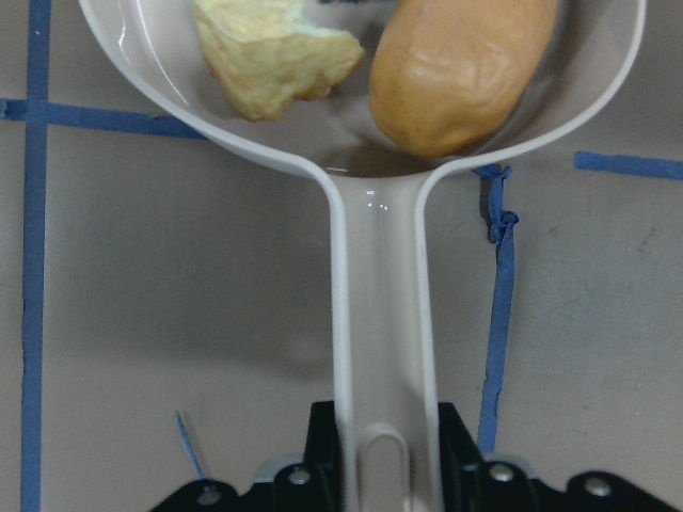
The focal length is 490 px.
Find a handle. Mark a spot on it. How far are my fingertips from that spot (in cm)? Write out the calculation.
Where the fingertips would meet: at (382, 435), depth ≈ 16.0 cm
Handle: at (385, 381), depth ≈ 14.5 cm
Forward = object depth − fingertip depth = 14.5 − 16.0 = -1.5 cm
Right of the fingertips ≈ 0.0 cm
Down from the fingertips ≈ -2.1 cm
Total distance = √(forward² + right² + down²) = √((-1.5)² + 0.0² + (-2.1)²) = 2.6 cm
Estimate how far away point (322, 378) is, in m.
0.256
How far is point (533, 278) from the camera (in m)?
0.260
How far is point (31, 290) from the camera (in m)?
0.242
